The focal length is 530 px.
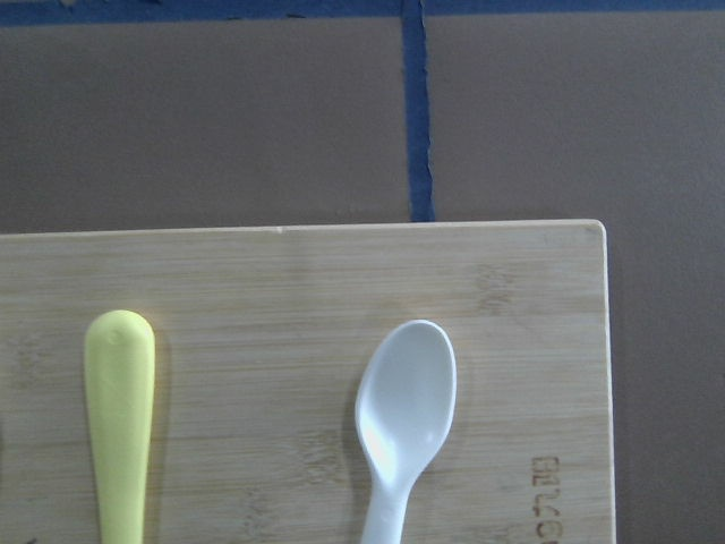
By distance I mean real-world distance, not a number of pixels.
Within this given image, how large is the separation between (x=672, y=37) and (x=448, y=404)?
17.4 centimetres

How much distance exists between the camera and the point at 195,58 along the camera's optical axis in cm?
20.2

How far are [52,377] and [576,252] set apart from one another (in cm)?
19.0

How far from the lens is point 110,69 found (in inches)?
7.88

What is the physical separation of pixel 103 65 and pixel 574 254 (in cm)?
19.1

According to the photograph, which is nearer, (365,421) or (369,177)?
(365,421)

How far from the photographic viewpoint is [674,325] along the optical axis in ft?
0.687

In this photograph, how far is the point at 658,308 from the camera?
8.24 inches

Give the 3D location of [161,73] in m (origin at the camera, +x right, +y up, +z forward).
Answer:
(-0.077, 0.077, 0.201)

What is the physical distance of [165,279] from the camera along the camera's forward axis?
0.605ft

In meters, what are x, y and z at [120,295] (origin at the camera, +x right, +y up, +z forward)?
(-0.084, -0.007, 0.183)

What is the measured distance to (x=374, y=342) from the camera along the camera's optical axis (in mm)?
188

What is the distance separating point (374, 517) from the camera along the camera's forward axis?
18.3 cm

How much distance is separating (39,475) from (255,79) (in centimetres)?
16.1

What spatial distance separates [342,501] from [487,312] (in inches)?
3.32

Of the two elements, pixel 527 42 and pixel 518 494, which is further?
pixel 527 42

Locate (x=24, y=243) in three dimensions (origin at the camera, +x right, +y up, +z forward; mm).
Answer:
(-117, 11, 182)

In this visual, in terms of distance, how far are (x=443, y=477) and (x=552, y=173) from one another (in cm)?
12.3

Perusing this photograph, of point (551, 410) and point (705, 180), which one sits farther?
point (705, 180)

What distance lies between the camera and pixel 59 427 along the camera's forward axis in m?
0.180

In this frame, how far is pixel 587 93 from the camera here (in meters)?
0.211
